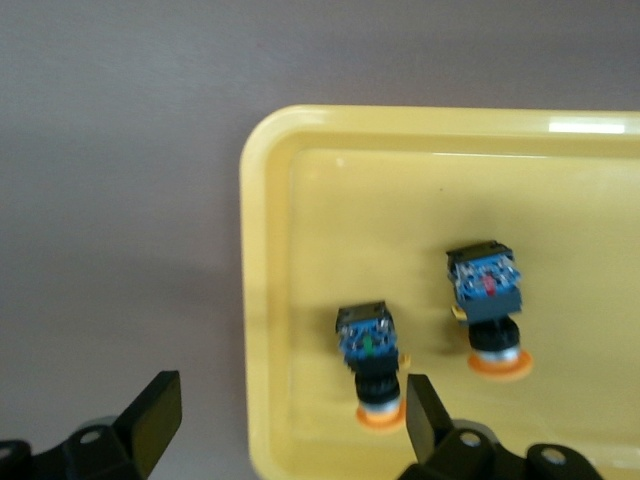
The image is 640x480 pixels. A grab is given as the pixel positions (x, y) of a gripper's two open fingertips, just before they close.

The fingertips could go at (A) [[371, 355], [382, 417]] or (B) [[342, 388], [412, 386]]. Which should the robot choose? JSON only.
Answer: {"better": "B", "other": "finger_hits_object"}

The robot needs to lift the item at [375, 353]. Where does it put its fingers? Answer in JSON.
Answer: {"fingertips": [[336, 362], [412, 353]]}

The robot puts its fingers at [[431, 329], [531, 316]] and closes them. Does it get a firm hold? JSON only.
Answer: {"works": true}

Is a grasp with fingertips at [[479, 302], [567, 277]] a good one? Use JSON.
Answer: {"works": false, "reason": "finger_hits_object"}

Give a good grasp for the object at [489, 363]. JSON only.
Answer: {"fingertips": [[433, 313], [527, 294]]}

